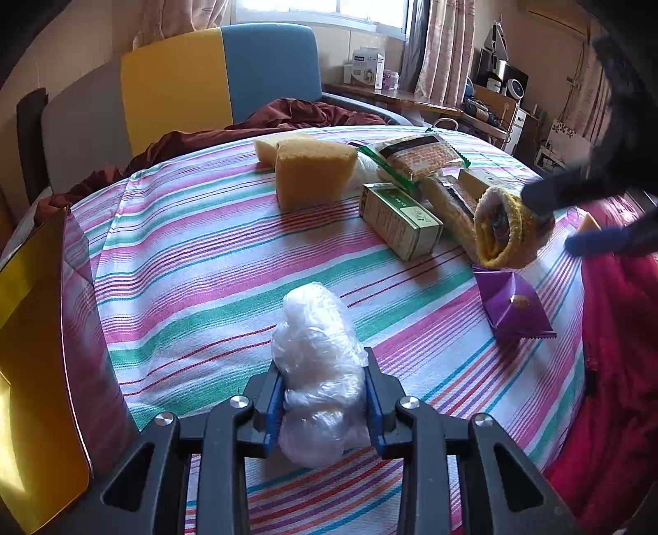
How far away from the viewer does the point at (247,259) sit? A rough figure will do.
17 centimeters
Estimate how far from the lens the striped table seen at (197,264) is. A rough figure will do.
17 centimeters
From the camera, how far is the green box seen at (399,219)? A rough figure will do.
17 centimeters
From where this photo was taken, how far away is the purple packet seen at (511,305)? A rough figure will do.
12 centimeters
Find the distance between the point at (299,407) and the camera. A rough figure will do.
8 centimeters
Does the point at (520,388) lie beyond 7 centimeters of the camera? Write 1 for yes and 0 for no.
1
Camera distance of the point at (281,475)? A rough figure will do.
9 centimeters
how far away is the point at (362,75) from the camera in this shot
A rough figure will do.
92 centimeters
